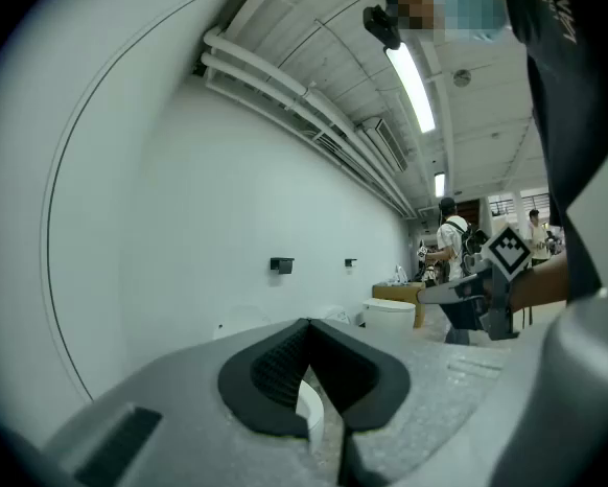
Can you tell how far pixel [395, 261] is from the camera? (in cm) Number only. 373
Compute the depth of pixel [325, 273] in camera coordinates. (in cm) Number only. 179
Pixel [208, 304] closer than pixel [265, 180]? Yes or no? yes
Please compute the straight-line distance between pixel [403, 298] and pixel [395, 261]. (in cm) Number only. 181
Which is farther from the spot the photo was taken from, pixel [403, 298] or pixel [317, 315]? pixel [403, 298]
